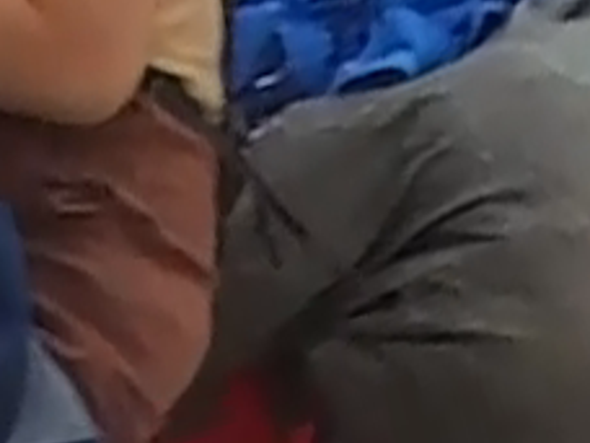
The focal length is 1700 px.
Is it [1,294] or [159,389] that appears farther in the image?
[159,389]

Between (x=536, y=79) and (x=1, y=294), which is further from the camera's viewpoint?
(x=536, y=79)

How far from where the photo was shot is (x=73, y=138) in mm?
892

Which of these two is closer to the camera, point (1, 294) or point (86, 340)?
point (1, 294)

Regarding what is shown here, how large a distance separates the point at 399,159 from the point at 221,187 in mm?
528

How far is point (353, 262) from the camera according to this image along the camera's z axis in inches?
62.65

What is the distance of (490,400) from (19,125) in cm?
73.8

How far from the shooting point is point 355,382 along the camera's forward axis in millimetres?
1540

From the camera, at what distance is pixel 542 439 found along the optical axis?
1511mm

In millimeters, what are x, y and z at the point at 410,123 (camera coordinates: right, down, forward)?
(103, -88, 1529)

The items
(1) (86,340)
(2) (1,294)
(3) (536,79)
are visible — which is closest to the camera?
(2) (1,294)

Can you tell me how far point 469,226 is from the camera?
1.483 m

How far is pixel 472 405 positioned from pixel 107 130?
26.57 inches

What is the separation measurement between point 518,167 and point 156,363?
0.581 m

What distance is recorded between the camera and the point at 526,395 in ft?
4.895

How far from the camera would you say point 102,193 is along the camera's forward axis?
37.18 inches

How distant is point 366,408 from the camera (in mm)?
1523

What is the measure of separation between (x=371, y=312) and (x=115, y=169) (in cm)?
67.0

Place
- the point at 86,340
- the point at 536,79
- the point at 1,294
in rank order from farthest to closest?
the point at 536,79 → the point at 86,340 → the point at 1,294

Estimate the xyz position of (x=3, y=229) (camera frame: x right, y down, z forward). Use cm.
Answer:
(-13.1, 0.4, 76.4)

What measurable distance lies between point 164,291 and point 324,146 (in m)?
0.635

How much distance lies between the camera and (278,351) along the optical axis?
172.1 centimetres

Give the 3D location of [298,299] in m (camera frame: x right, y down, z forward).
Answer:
(0.004, 0.073, 1.601)
